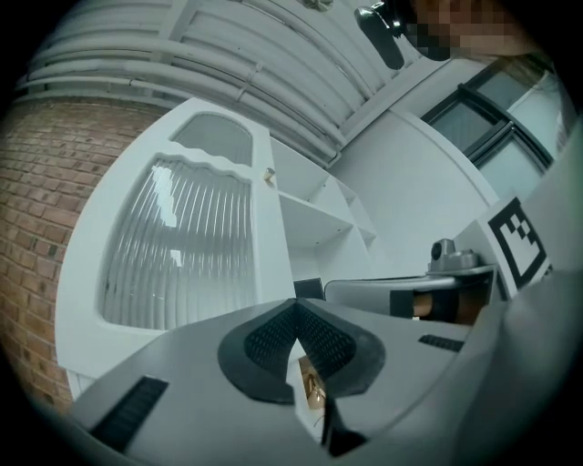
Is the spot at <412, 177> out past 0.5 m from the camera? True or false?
true
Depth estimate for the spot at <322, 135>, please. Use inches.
roughly 47.0 in
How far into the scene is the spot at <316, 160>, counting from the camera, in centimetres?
roughly 127.6 cm
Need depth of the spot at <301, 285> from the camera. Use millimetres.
roughly 345 mm
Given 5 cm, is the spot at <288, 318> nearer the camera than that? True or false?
false
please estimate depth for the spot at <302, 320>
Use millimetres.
roughly 95 mm
